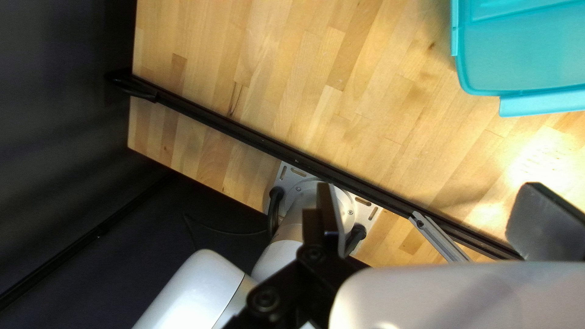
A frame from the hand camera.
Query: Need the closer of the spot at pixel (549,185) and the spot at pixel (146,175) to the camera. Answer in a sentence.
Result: Between the spot at pixel (549,185) and the spot at pixel (146,175), the one closer to the camera is the spot at pixel (549,185).
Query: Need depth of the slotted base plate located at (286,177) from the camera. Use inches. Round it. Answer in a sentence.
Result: The distance from the camera to the slotted base plate located at (286,177) is 22 inches.
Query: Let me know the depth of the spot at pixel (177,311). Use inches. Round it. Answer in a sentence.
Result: Seen from the camera, the spot at pixel (177,311) lies at a depth of 12 inches.
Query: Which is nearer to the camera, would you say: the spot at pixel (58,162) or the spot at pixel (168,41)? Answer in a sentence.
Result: Of the spot at pixel (168,41) and the spot at pixel (58,162), the one nearer the lens is the spot at pixel (168,41).
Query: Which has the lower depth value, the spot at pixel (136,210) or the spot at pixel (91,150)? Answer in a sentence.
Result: Between the spot at pixel (136,210) and the spot at pixel (91,150), the one that comes first in depth is the spot at pixel (91,150).
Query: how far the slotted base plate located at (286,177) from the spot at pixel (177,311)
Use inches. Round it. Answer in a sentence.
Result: The distance separating the slotted base plate located at (286,177) and the spot at pixel (177,311) is roughly 12 inches.
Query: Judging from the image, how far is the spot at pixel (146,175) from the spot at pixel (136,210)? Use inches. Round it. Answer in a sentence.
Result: The segment joining the spot at pixel (146,175) and the spot at pixel (136,210) has a length of 4 inches.
